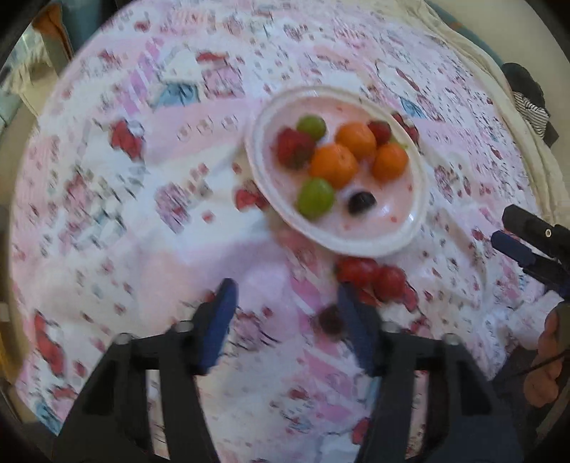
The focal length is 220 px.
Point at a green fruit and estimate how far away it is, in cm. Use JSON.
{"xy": [315, 199], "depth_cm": 16.9}
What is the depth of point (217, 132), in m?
0.182
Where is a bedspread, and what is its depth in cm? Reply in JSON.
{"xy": [139, 204], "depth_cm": 15.3}
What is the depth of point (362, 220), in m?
0.202
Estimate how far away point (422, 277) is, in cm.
19.7
